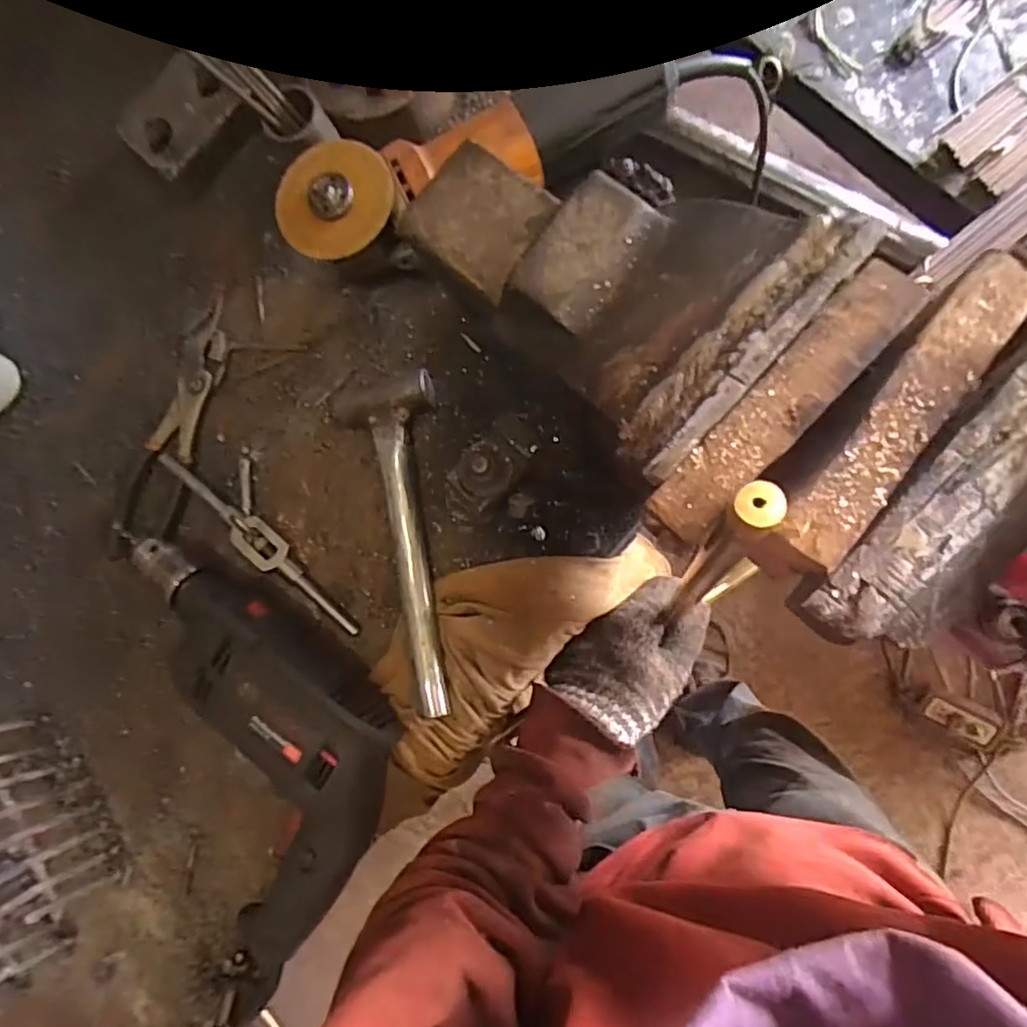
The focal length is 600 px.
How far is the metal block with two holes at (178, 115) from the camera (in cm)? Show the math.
Edge pixels: (213, 76), (139, 156)
Real size across the line of sight ≈ 9.1 cm
Apparent size = √((213 − 139)² + (156 − 76)²) = 109 px
Distance = focal length × real size ÷ apparent size = 600 × 9.1 ÷ 109 = 50.1 cm
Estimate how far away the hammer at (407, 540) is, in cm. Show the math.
Edge pixels: (404, 375), (422, 717)
Real size across the line of sight ≈ 25.3 cm
Apparent size = √((422 − 404)² + (717 − 375)²) = 342 px
Distance = focal length × real size ÷ apparent size = 600 × 25.3 ÷ 342 = 44.4 cm
